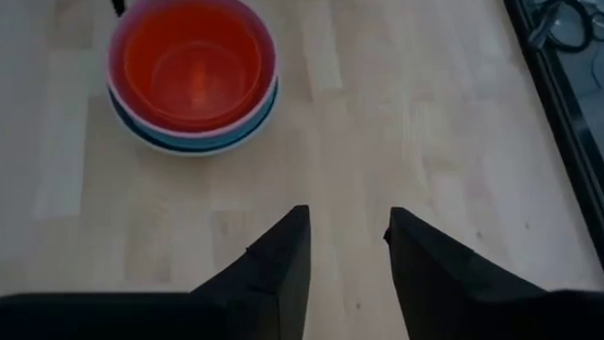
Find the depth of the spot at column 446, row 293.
The spot at column 446, row 293 sits about 6.5 cm away.
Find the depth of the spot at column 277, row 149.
The spot at column 277, row 149 sits about 41.6 cm away.
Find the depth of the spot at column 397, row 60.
The spot at column 397, row 60 sits about 48.7 cm away.
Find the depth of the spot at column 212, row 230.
The spot at column 212, row 230 sits about 37.5 cm away.
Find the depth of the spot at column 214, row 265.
The spot at column 214, row 265 sits about 36.5 cm away.
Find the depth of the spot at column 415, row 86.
The spot at column 415, row 86 sits about 47.8 cm away.
